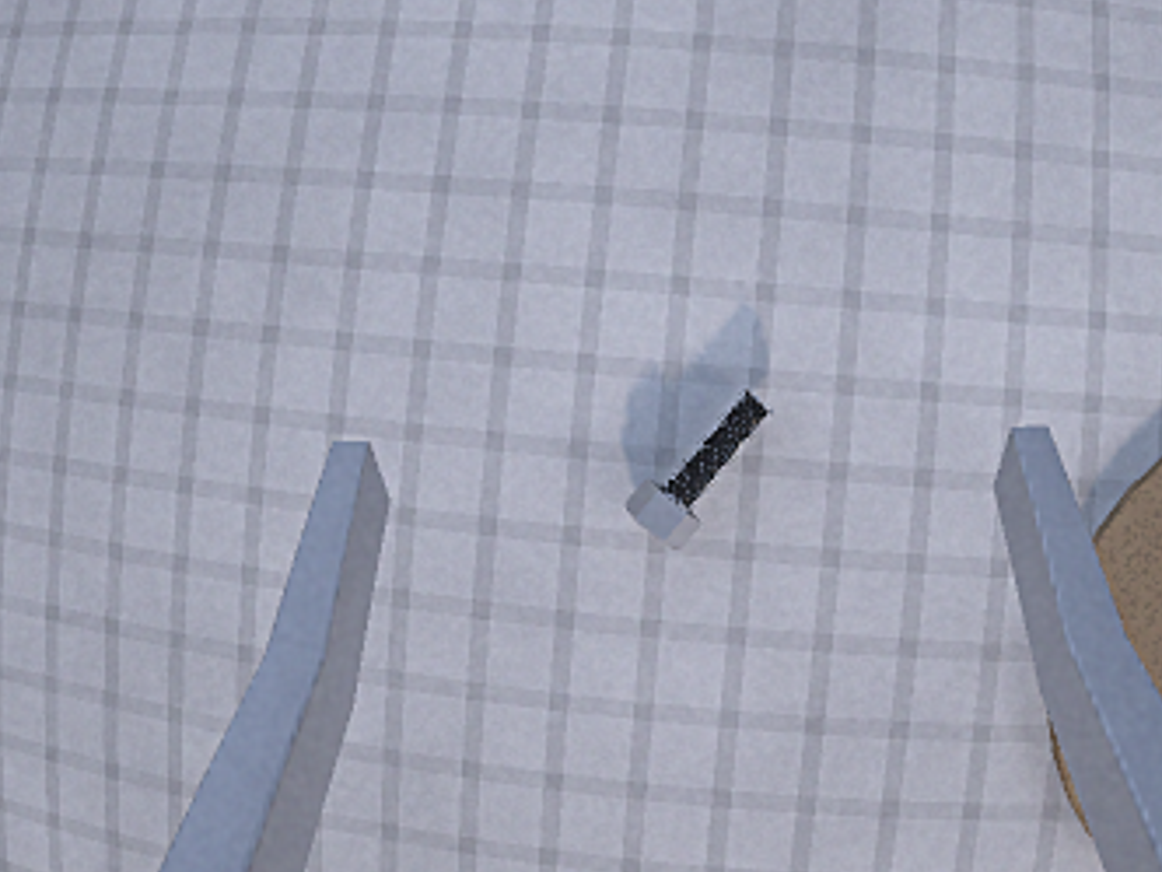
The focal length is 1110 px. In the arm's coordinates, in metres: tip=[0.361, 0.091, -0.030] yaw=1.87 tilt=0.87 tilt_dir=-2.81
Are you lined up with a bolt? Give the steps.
Bolt: at (694, 478)
Where the gripper would land if it went straight down: (702, 462)
Offset right in the image ≈ -0.002 m
Offset up in the image ≈ -0.002 m
Image right, in the arm's axes = (cos(yaw), sin(yaw)) = (cos(1.87), sin(1.87)) = (-0.295, 0.956)
Image up, in the arm's axes = (-sin(yaw), cos(yaw)) = (-0.956, -0.295)
Move = offset right × image right + offset up × image up = -0.002 × (-0.295, 0.956) + (-0.002) × (-0.956, -0.295) = (0.003, -0.001) m
Target = tip + move = (0.361, 0.091) + (0.003, -0.001) = (0.364, 0.090) m
Distance to move = √(0.003² + (-0.001)²) = 0.003 m
Lined up (within 0.02 m)? 0.003 < 0.02, so yes
